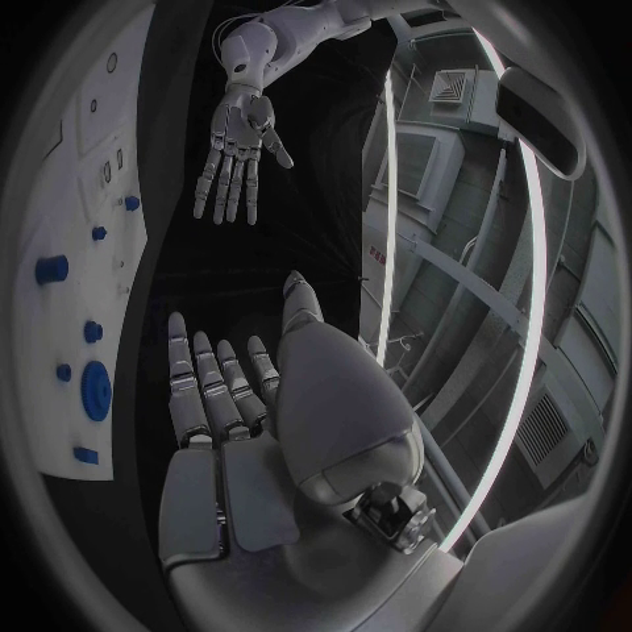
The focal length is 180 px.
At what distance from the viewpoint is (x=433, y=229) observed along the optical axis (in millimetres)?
1898

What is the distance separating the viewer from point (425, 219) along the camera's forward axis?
5.971 ft

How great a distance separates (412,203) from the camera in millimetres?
1955

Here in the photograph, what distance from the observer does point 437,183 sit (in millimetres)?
1600

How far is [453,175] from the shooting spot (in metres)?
1.51

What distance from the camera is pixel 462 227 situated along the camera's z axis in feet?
5.10
